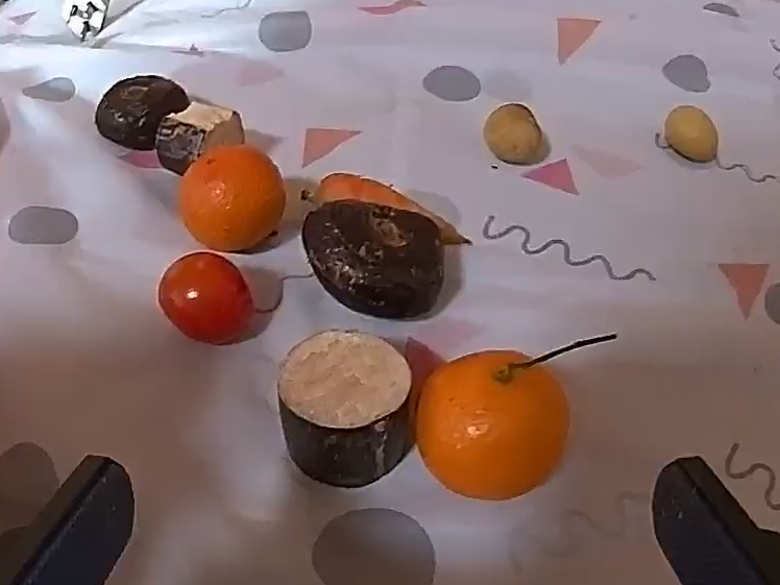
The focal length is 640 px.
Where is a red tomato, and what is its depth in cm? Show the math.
Pixel: (205, 297)
Opposite edges: (173, 264), (241, 332)
Span in the image = √((241 − 173)² + (332 − 264)²) = 96 px
Real span ≈ 3.1 cm
Depth = focal length × real span / span in the image = 640 × 3.1 / 96 = 20.7 cm
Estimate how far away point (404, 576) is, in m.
0.147
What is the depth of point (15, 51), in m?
0.328
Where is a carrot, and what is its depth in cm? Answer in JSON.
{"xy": [339, 185], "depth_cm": 23.6}
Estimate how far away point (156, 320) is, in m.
0.205
